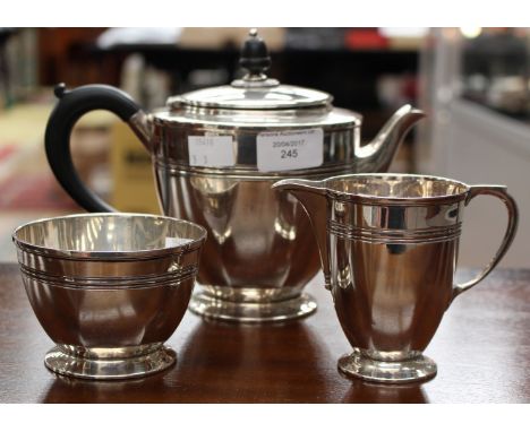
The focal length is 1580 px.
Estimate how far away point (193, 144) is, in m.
1.048
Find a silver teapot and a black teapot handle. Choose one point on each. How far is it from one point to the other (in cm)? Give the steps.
Silver teapot: pixel (236, 176), depth ≈ 104.3 cm
Black teapot handle: pixel (63, 131), depth ≈ 109.0 cm
Offset in the image plane ≈ 12.4 cm
Depth offset = 109.0 - 104.3 = 4.7 cm
Total distance = √(offset in the image plane² + depth offset²) = √(12.4² + 4.7²) = 13.3 cm
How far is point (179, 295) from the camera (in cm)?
95.2
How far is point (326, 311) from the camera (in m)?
1.104
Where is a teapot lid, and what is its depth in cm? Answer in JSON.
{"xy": [253, 87], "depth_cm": 108.7}
